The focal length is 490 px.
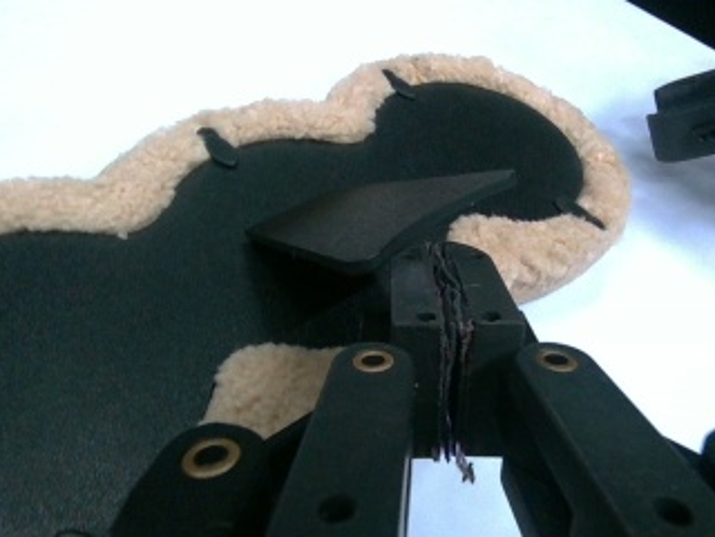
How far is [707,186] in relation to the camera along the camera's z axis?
250 mm

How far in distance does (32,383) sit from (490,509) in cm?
12.3

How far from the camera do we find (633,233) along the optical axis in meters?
0.218

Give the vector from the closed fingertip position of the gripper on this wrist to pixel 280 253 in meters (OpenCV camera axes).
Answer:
(-0.041, -0.012, 0.038)

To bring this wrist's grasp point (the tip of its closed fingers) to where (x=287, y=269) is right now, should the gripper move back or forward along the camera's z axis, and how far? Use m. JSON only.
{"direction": "forward", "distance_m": 0.035}

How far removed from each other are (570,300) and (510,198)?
0.159 ft

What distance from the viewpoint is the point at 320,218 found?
13.9cm

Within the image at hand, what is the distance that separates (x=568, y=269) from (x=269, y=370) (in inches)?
4.38

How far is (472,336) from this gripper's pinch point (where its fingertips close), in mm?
36

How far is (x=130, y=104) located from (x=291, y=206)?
0.378 feet

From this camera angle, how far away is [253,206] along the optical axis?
16.2 centimetres

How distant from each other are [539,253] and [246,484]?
134mm

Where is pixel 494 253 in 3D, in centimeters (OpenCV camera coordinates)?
(4.6, -0.5, 15.8)

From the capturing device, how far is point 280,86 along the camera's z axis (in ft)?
0.822

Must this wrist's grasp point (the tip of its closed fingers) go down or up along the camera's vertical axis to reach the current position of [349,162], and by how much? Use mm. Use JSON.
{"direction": "up", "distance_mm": 47}

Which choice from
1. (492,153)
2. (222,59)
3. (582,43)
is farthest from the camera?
(582,43)

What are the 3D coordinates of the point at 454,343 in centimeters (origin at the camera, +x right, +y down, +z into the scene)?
(1.6, 1.2, 7.9)

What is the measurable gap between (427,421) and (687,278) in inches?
7.23

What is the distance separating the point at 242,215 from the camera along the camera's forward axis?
0.159 metres

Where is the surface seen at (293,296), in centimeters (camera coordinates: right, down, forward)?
(-1.8, 0.8, 14.2)

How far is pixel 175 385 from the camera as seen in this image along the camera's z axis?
125 mm

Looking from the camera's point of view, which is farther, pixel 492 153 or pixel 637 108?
pixel 637 108

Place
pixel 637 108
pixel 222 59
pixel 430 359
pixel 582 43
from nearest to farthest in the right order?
pixel 430 359 < pixel 222 59 < pixel 637 108 < pixel 582 43

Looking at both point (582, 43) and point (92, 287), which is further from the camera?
point (582, 43)

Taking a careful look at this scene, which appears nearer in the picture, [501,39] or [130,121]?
[130,121]

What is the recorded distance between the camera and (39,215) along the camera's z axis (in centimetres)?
14.2

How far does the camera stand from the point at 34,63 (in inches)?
9.24
